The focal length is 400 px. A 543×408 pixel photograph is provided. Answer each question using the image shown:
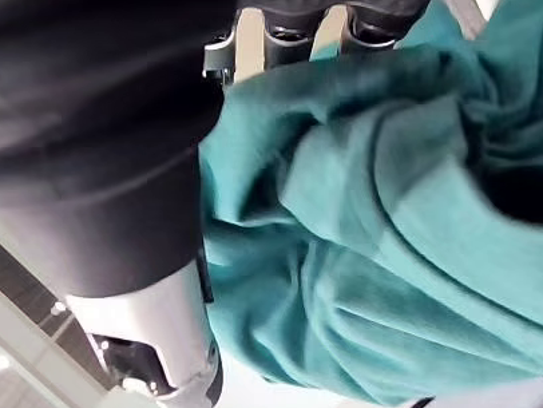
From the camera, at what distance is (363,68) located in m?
0.097

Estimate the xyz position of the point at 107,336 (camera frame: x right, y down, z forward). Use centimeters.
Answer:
(-3.1, 2.5, 7.2)

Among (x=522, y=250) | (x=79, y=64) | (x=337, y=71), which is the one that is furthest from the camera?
(x=337, y=71)

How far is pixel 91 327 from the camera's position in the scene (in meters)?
0.071

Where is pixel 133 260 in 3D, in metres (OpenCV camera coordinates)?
(-0.023, 0.009, 0.064)

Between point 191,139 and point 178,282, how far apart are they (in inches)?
1.12

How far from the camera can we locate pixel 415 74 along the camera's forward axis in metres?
0.100

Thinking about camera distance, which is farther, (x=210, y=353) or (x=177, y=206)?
(x=210, y=353)

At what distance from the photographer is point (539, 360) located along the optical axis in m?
0.096

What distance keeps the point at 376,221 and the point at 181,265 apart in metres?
0.039

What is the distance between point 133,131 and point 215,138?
50 millimetres

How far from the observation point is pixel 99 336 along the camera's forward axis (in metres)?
0.072

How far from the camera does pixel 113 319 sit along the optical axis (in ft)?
0.228

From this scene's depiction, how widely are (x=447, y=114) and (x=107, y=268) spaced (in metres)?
0.068

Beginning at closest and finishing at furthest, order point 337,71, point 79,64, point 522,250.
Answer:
point 79,64 < point 522,250 < point 337,71

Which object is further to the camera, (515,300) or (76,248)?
(515,300)

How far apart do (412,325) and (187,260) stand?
52 mm

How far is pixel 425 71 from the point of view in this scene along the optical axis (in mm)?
101

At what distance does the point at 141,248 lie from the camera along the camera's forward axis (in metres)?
0.064

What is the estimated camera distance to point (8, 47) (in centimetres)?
4.5

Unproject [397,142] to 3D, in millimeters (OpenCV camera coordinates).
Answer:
(23, -11, 81)

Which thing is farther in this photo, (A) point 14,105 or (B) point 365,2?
(B) point 365,2

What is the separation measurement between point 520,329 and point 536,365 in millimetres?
21
